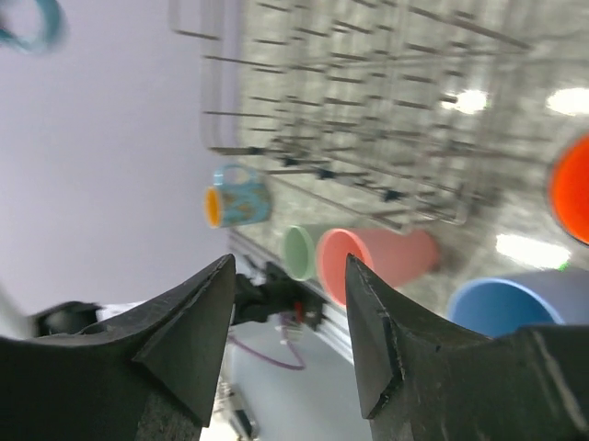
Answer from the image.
### The pink cup at (399,257) is on the left or the right of the end effector?
right

### In the approach direction, what's the distance between the fingertips and the pink cup at (399,257)? Measure in centimeters.
about 13.7 centimeters

